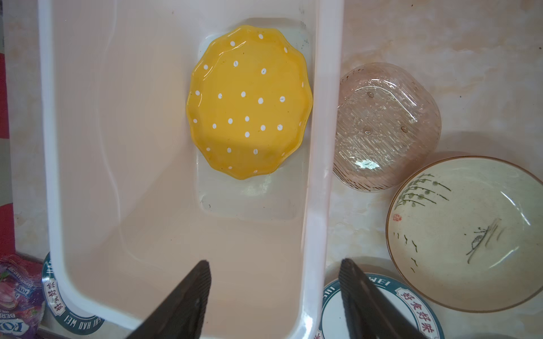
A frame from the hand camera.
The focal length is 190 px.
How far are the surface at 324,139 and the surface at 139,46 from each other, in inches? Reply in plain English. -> Straight-line distance, the surface at 324,139 to the surface at 139,46: 9.6 inches.
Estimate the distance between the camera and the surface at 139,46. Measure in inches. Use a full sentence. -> The distance from the camera to the surface at 139,46 is 8.7 inches.
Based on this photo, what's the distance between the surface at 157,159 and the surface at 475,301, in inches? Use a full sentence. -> The vector from the surface at 157,159 to the surface at 475,301 has a length of 17.4 inches.
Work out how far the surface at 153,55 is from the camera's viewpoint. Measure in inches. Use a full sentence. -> The range from the camera to the surface at 153,55 is 9.5 inches.
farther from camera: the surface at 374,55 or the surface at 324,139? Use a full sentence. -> Comparing the surface at 324,139 and the surface at 374,55, the more distant object is the surface at 374,55.
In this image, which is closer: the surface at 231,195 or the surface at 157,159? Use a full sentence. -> Looking at the surface at 231,195 and the surface at 157,159, the camera sits closer to the surface at 157,159.
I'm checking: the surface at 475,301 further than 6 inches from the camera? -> yep
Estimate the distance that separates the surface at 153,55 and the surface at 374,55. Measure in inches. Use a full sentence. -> The distance from the surface at 153,55 to the surface at 374,55 is 11.6 inches.
